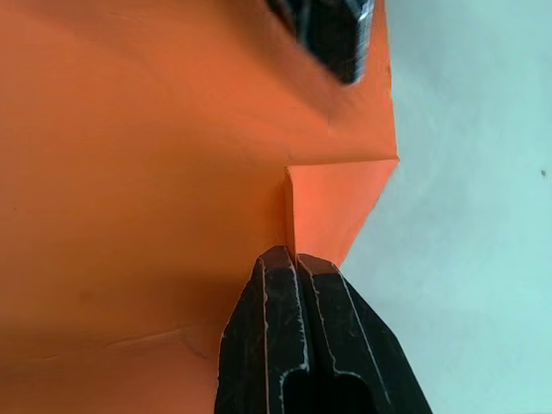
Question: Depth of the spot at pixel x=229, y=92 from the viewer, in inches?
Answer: Approx. 4.4 inches.

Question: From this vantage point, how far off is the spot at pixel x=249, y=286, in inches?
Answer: Approx. 2.9 inches.

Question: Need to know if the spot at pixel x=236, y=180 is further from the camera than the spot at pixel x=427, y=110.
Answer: Nope.

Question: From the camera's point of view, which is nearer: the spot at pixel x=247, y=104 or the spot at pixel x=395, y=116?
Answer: The spot at pixel x=247, y=104.

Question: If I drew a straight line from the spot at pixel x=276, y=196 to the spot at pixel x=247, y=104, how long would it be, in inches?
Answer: Approx. 1.1 inches.

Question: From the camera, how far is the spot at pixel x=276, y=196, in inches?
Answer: Approx. 4.3 inches.

